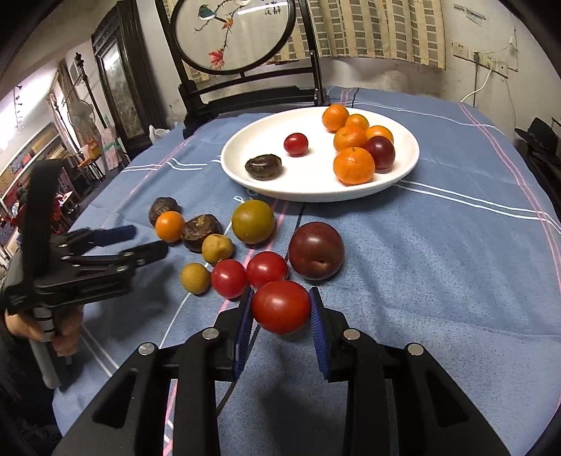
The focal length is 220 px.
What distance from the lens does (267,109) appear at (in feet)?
1.53

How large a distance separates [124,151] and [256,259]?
212.9 cm

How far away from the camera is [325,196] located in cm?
18.0

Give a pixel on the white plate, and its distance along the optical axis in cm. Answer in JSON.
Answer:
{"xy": [407, 168], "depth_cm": 17.4}

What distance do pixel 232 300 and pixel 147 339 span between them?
0.290 feet

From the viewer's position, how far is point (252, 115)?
17.80 inches

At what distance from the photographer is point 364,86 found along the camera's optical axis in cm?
81.4

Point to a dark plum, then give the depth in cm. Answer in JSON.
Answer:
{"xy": [316, 250], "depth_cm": 14.0}

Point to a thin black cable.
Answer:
[231, 389]

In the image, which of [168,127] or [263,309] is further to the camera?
[168,127]

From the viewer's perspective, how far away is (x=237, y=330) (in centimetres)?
8.2

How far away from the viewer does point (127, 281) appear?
0.399 feet

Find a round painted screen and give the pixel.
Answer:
(233, 35)

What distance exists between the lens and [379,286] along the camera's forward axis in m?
0.14

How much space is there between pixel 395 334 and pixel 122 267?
19.2 cm

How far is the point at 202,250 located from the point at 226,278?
45 mm

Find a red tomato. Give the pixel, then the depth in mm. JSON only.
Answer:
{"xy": [281, 307], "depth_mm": 103}

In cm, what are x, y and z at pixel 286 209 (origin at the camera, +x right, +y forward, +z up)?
(0.5, 21.5, 3.0)

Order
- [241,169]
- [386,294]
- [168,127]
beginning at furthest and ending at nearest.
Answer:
[168,127] > [241,169] > [386,294]

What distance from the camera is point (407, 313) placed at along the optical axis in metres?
0.12

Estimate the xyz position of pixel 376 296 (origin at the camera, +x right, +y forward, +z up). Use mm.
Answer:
(67, 138, -41)

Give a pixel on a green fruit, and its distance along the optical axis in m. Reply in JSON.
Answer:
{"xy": [253, 222], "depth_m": 0.176}

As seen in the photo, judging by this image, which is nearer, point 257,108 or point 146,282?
point 146,282
